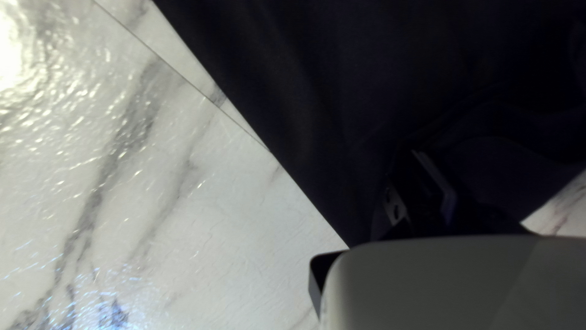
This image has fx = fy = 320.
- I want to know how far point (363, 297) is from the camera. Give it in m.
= 0.068
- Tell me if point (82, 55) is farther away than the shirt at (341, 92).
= Nope.
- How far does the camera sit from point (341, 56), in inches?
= 6.7
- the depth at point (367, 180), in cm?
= 20.4
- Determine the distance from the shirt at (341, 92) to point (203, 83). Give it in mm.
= 75
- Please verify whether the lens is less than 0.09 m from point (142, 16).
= Nope.
